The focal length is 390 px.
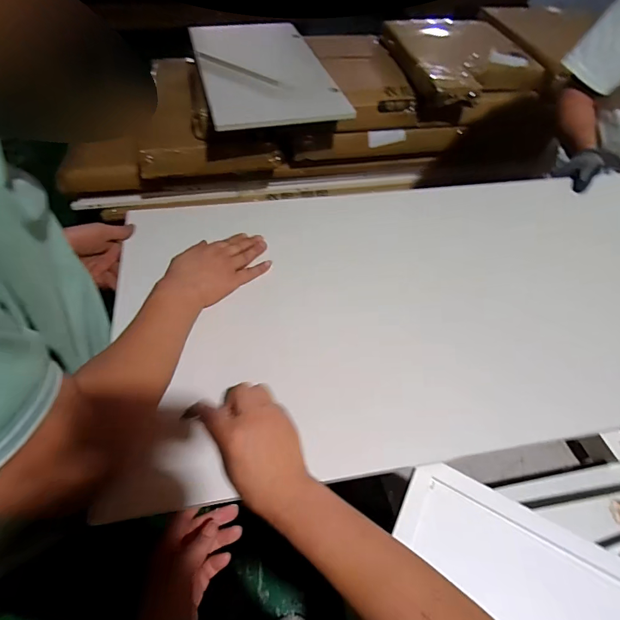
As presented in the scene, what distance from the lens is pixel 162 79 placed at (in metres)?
1.363

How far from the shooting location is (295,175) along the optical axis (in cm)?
131.4

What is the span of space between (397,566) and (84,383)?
284 millimetres

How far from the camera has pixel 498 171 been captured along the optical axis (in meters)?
1.369

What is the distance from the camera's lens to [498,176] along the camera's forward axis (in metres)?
1.382

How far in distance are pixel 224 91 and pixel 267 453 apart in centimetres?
103.2

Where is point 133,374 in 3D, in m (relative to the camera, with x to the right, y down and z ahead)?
(-0.158, 0.058, 0.346)

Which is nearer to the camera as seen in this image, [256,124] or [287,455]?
[287,455]

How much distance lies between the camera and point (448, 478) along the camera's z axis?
447mm

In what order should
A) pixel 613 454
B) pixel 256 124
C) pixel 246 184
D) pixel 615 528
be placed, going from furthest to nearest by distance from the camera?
pixel 246 184 → pixel 256 124 → pixel 613 454 → pixel 615 528

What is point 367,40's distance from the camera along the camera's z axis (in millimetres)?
1328

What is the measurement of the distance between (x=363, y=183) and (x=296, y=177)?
9.57 inches

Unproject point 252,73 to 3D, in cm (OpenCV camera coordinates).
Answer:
(-16.9, -69.3, 113.4)

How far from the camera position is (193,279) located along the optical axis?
18.61 inches

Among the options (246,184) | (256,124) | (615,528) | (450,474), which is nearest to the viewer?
(450,474)

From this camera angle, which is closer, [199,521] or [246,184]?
[199,521]

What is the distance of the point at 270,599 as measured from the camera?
108.3cm

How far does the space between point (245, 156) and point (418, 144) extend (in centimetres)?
56.3

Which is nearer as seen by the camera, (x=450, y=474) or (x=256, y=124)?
(x=450, y=474)

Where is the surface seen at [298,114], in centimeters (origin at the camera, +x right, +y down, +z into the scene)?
(-3.1, -54.0, 106.9)

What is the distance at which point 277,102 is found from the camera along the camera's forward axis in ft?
3.513

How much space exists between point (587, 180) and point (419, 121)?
26.21 inches

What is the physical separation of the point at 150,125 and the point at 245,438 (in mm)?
1438
